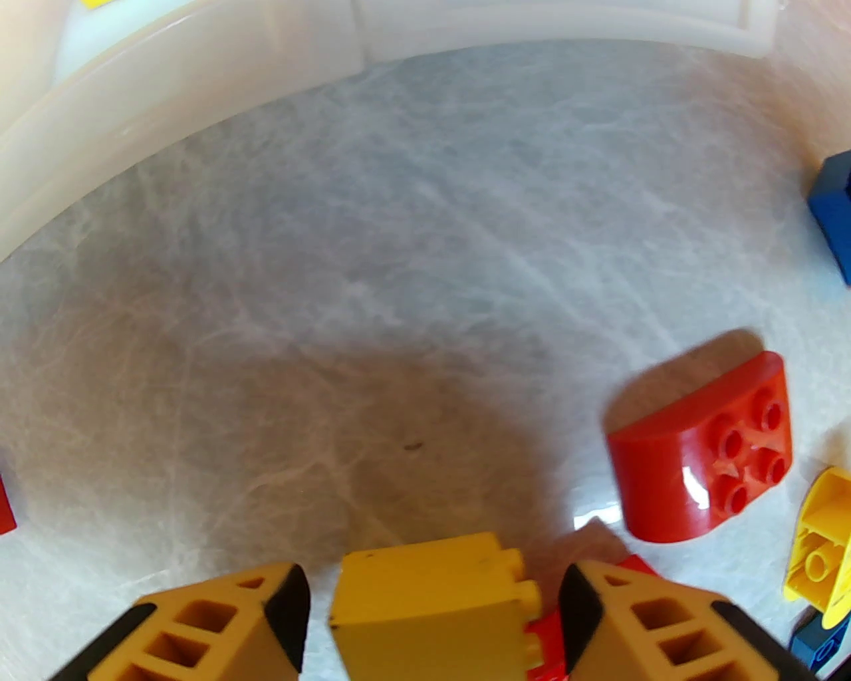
In pixel coordinates with the origin at the top-left and y increasing downward, which has the larger y value: the red lego at pixel (689,467) or the yellow lego at pixel (433,611)?
Answer:
The yellow lego.
Which piece, left or right, would the yellow lego at pixel (433,611) land in if the picture were sliced top to bottom at a point between the red lego at pixel (689,467) and the yellow lego at pixel (433,611)?
Answer:
Left.
In a horizontally flipped copy of this photo, which side of the red lego at pixel (689,467) would the yellow lego at pixel (433,611) be on: right or left?
Answer:
Right.
If a printer prints this photo starting from its bottom edge, which of the yellow lego at pixel (433,611) or the red lego at pixel (689,467) gets printed first?
Answer:
The yellow lego.
